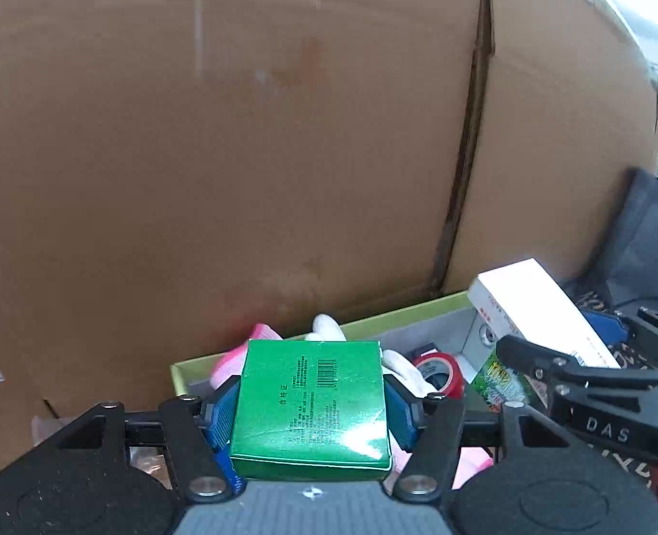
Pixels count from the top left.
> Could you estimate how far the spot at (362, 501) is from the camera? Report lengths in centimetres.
5.3 cm
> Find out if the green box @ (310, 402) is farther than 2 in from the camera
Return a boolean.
True
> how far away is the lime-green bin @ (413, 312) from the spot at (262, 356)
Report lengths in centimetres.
18.6 cm
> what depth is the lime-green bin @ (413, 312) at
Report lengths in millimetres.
290 mm
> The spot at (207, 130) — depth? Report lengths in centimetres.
16.0 cm
